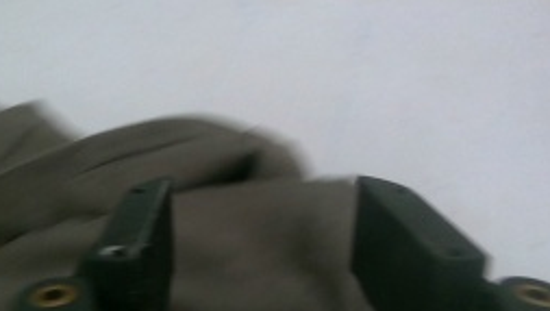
[request] Measure the surface at (22,81) to the surface at (177,64), straight line. Reply in plain English.
[reply] The estimated distance from the surface at (177,64) to the surface at (22,81) is 9.8 cm.
[request] depth from camera for the surface at (205,259)
Reply in plain English.
[reply] In this image, the depth of the surface at (205,259) is roughly 15.9 cm.
[request] What's the z-distance of the surface at (22,81) from the camera? Reply in plain English.
[reply] Along the camera's viewing axis, the surface at (22,81) is 28.0 cm out.
[request] From where this photo was taken, how far away is the surface at (92,196)? Reply in plain English.
[reply] The surface at (92,196) sits 19.9 cm from the camera.
